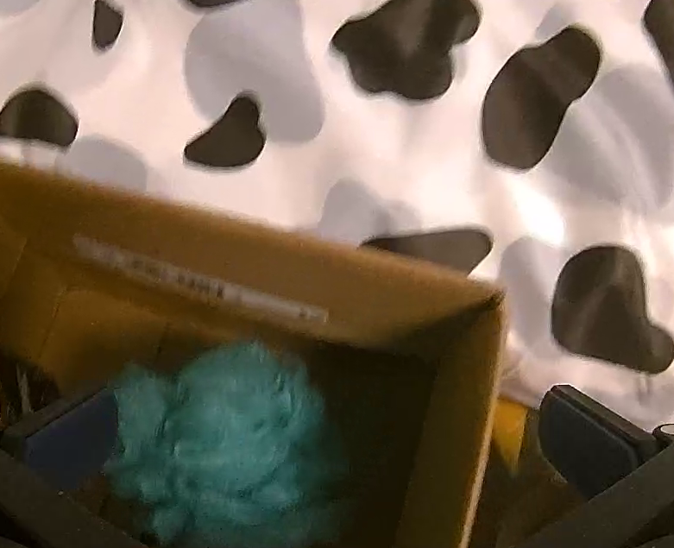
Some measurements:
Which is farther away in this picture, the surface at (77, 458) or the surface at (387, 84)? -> surface at (387, 84)
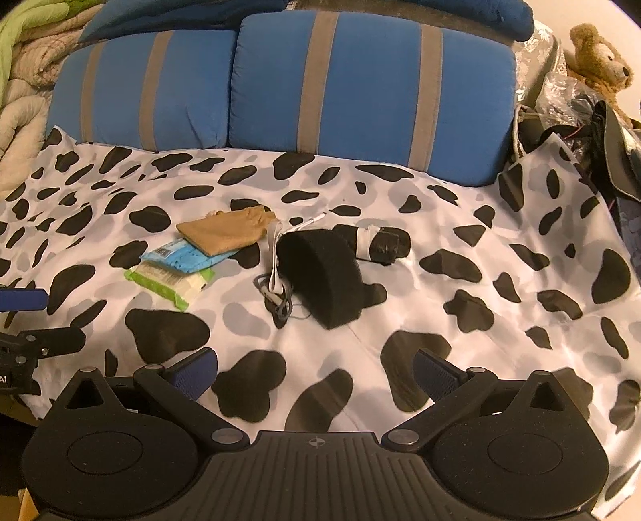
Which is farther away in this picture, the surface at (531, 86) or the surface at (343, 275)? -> surface at (531, 86)
